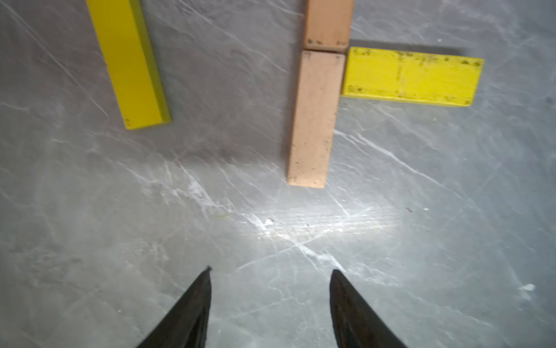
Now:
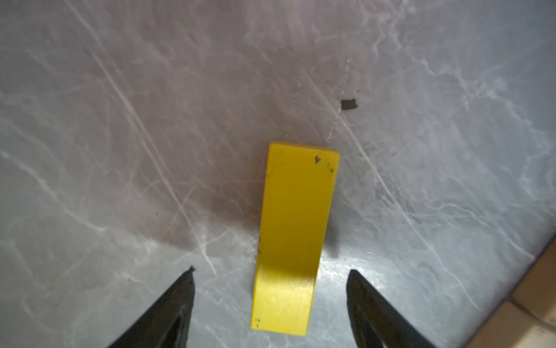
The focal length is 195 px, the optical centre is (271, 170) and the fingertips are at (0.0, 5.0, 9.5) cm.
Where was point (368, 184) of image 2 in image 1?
[170, 3]
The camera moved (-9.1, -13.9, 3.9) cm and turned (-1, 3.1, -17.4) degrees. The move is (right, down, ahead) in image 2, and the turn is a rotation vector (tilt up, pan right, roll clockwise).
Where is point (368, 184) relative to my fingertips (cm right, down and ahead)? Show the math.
Match in image 1: (170, 3)
Lens distortion: small
With the camera's turn undone = (170, 3) rotated by (1, -3.1, 17.4) degrees = (213, -32)
Disparity in y = -32 - 184 = -216 px
Pixels from centre = -32 - 170 = -202 px
Depth = (focal length · move down - pixels from centre · move ahead) / disparity = (195 · (-13.9) - (-202) · 3.9) / (-216) = (-2710.5 - (-787.8)) / (-216) = -1922.7 / (-216) = 8.9 cm
Right of the camera = (x - centre x) · depth / focal length = (368 - 271) · 8.9 / 195 = 4.4 cm
Down from the camera = (y - centre y) · depth / focal length = (184 - 170) · 8.9 / 195 = 0.6 cm
From the fingertips = (right, down, depth) - fingertips = (4.4, 0.6, 8.9) - (0.0, 5.0, 9.5) = (4.4, -4.4, -0.6) cm
Would the fingertips close on that exact spot? no
